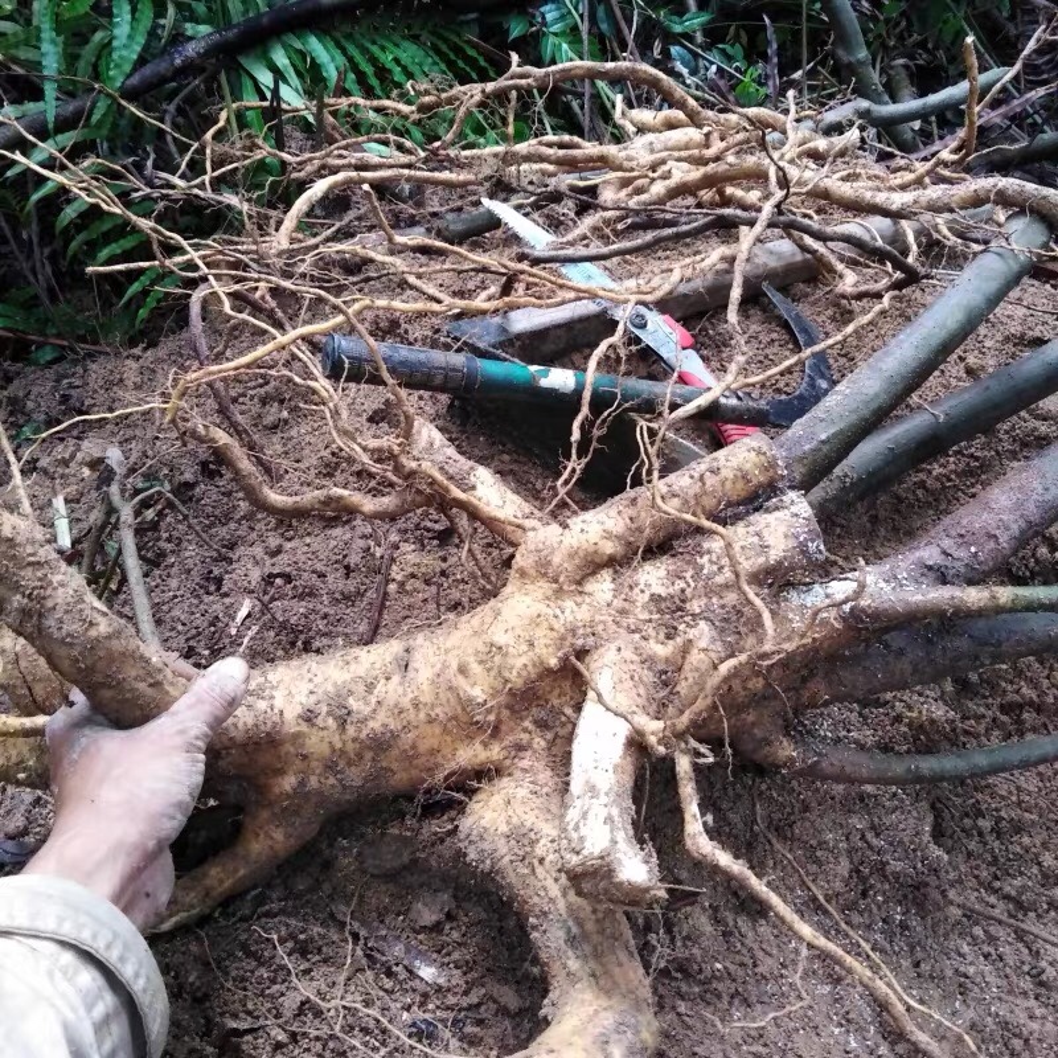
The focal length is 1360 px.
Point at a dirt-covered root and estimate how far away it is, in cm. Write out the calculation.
Position in the image: (610, 783)
Endpoints: (607, 902), (615, 643)
Apparent size = sqrt((615 - 607)**2 + (902 - 643)**2) = 259 px
Physical size ~ 20.9 cm
Depth = focal length * physical size / apparent size = 1360 * 20.9 / 259 = 109.7 cm
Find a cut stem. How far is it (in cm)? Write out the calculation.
Position in the image: (909, 357)
Endpoints: (792, 471), (1046, 225)
Apparent size = sqrt((1046 - 792)**2 + (471 - 225)**2) = 354 px
Physical size ~ 33.0 cm
Depth = focal length * physical size / apparent size = 1360 * 33.0 / 354 = 126.8 cm
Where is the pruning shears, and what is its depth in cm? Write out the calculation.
Position in the image: (638, 318)
Endpoints: (484, 199), (757, 429)
Apparent size = sqrt((757 - 484)**2 + (429 - 199)**2) = 357 px
Physical size ~ 38.2 cm
Depth = focal length * physical size / apparent size = 1360 * 38.2 / 357 = 145.5 cm
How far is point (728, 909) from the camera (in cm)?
124.2
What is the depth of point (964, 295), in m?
1.292
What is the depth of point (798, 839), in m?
1.277
